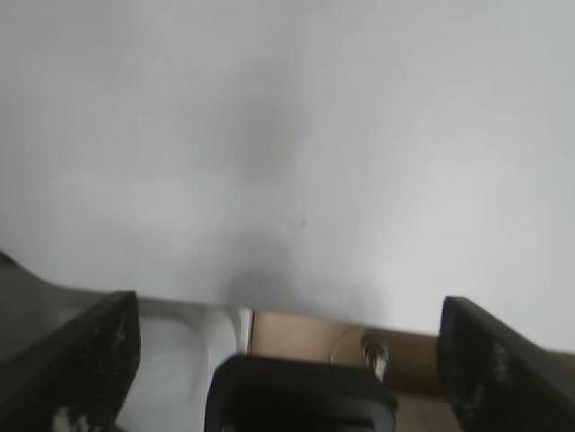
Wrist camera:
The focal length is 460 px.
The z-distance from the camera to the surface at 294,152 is 22.6cm.
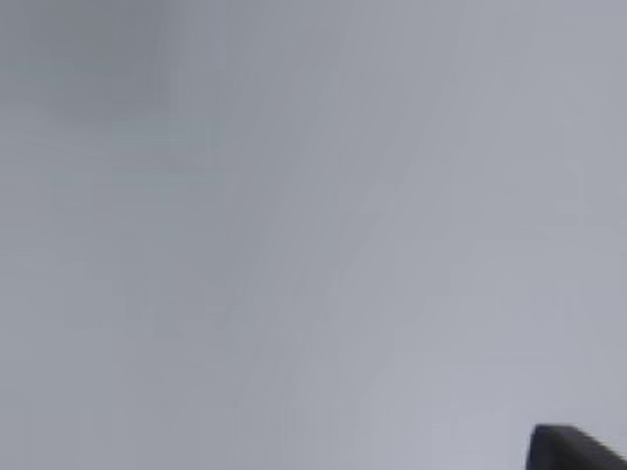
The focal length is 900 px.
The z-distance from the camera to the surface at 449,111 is 27.5cm.
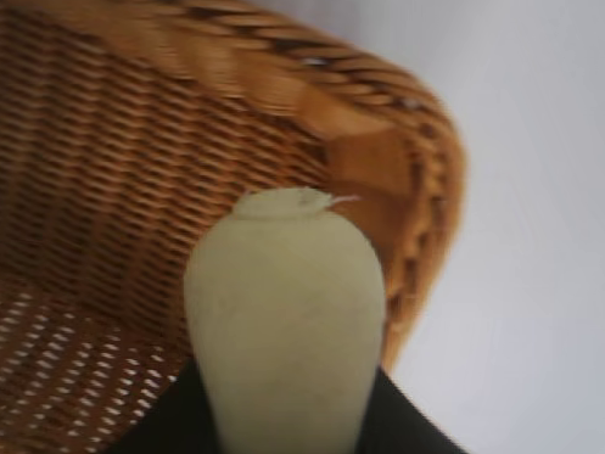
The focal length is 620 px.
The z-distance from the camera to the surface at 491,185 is 26.2cm.
